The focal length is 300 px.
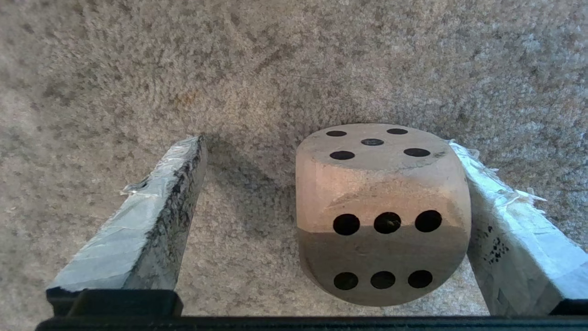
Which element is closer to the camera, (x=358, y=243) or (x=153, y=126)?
(x=358, y=243)

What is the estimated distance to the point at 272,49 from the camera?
0.398ft

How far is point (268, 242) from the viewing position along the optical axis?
15.9 centimetres

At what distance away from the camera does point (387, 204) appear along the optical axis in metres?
0.080

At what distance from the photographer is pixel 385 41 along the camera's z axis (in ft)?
0.389

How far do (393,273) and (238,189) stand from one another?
8.5 centimetres

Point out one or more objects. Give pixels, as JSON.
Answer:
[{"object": "beige wooden die", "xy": [383, 212]}]

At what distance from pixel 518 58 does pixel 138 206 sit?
150 millimetres

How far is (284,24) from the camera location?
0.118 meters

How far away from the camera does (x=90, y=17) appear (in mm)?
119

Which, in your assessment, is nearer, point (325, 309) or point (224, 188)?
point (224, 188)

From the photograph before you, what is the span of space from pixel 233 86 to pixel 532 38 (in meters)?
0.122

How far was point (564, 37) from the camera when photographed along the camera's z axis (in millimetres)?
116

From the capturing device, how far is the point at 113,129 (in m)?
0.138

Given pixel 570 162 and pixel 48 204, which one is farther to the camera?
pixel 48 204

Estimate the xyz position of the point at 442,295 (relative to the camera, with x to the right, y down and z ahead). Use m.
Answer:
(0.084, 0.072, 0.168)

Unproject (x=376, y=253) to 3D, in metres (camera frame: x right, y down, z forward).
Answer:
(0.024, 0.025, 0.087)

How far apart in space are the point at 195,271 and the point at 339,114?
12.0cm
